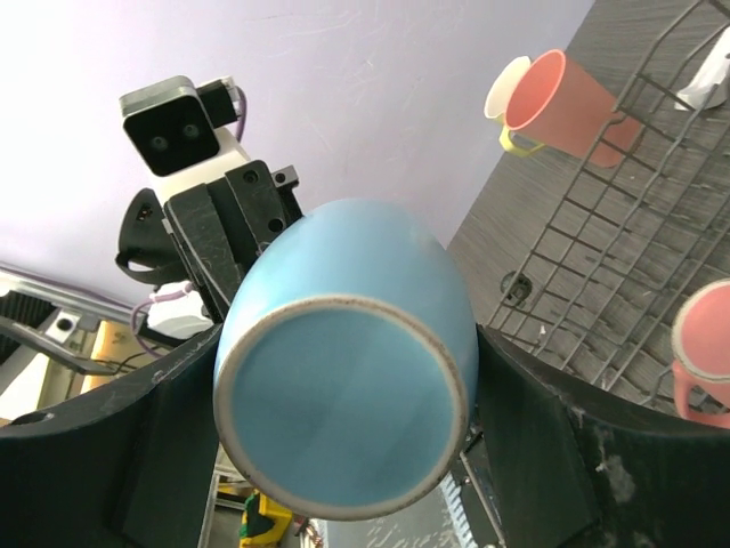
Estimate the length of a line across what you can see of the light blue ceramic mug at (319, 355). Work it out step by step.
Real size ~ 5.9 cm
Edges: (221, 342), (476, 376)
Size in the image = sqrt((476 - 221)**2 + (376 - 342)**2) = 257 px
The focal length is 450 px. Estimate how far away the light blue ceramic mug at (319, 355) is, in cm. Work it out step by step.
Distance from the camera = focal length * real size / size in the image = 450 * 5.9 / 257 = 10.3 cm
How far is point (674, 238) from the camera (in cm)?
39.9
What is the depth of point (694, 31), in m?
0.462
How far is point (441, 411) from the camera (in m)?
0.097
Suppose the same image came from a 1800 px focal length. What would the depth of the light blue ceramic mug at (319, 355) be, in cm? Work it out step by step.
Distance from the camera = focal length * real size / size in the image = 1800 * 5.9 / 257 = 41.3 cm
